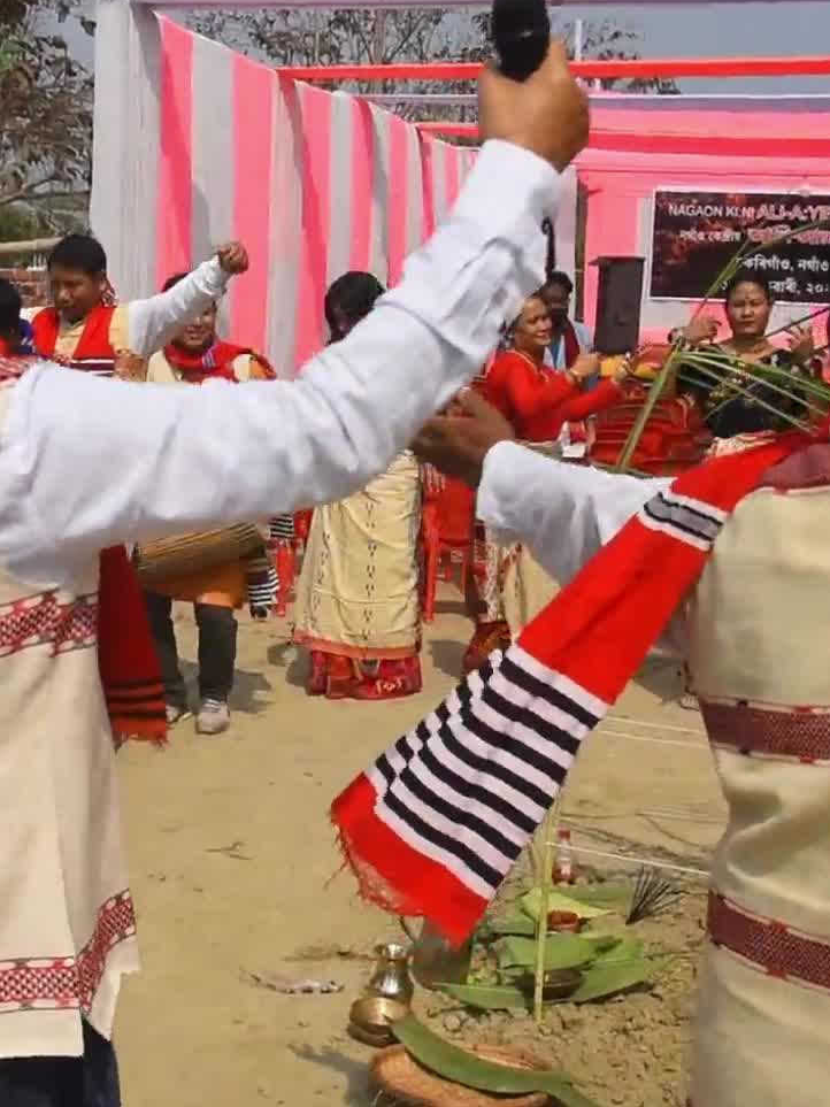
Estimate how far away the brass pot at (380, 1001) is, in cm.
339.1
